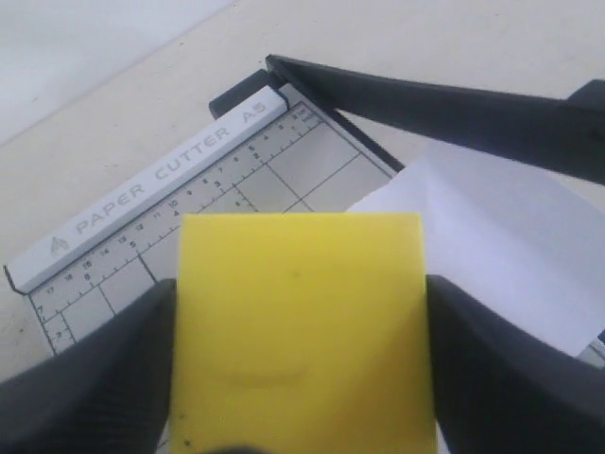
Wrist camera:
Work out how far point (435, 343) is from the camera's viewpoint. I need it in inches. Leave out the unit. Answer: 4.1
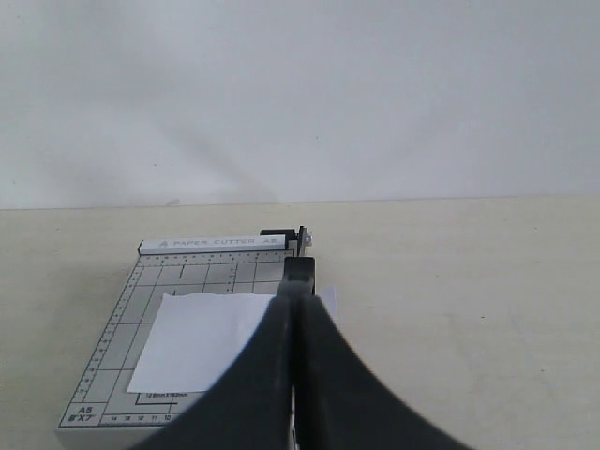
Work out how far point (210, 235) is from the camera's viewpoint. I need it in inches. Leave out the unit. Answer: 23.6
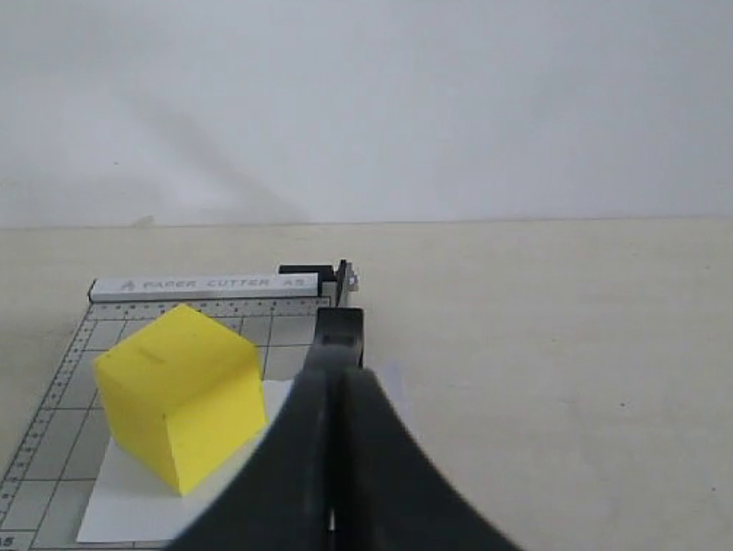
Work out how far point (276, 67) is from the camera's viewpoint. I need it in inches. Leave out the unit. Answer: 22.2
